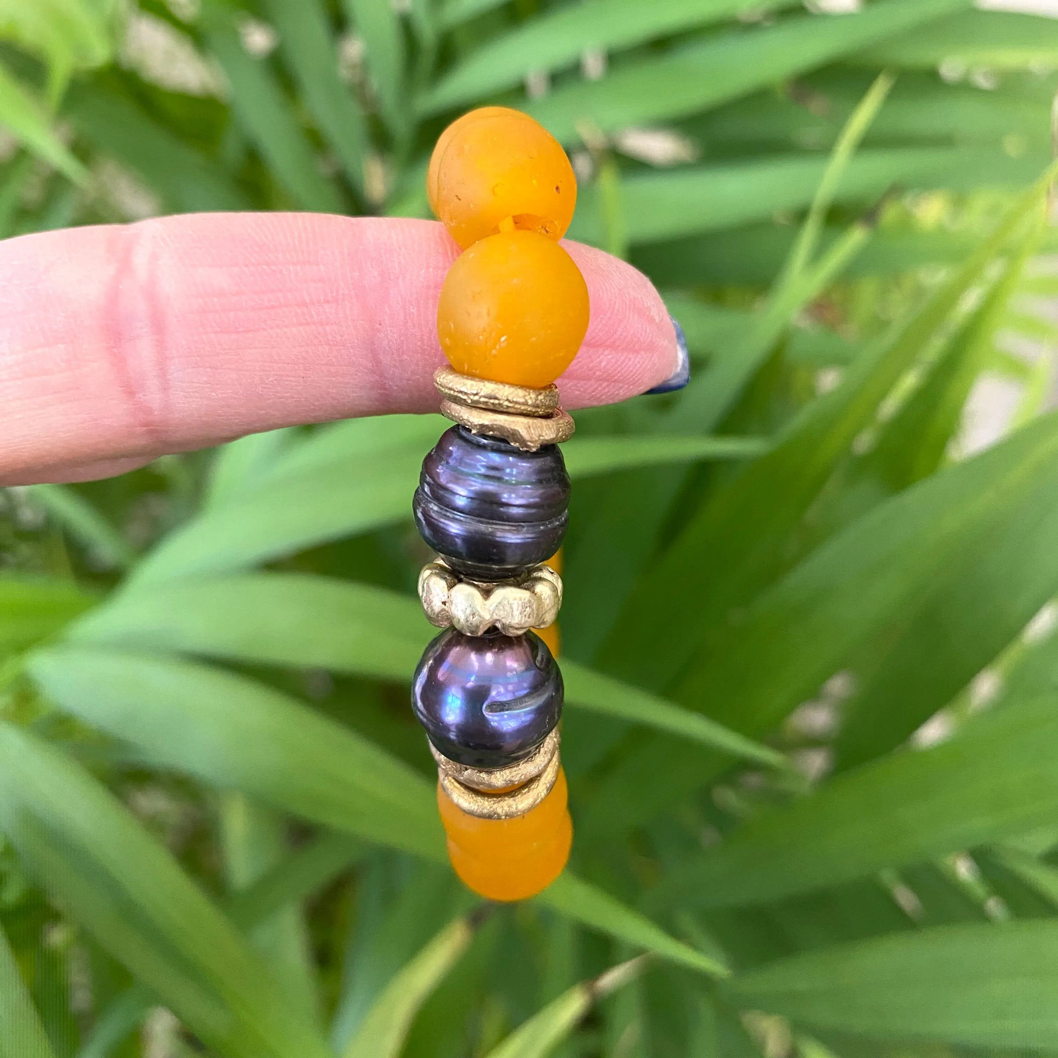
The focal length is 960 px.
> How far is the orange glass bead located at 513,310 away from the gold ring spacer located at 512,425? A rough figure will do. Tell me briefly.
About 1 centimetre, straight-line.
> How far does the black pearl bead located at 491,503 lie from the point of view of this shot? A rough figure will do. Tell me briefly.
The depth is 7 centimetres.
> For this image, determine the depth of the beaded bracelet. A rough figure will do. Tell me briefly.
7 centimetres from the camera.
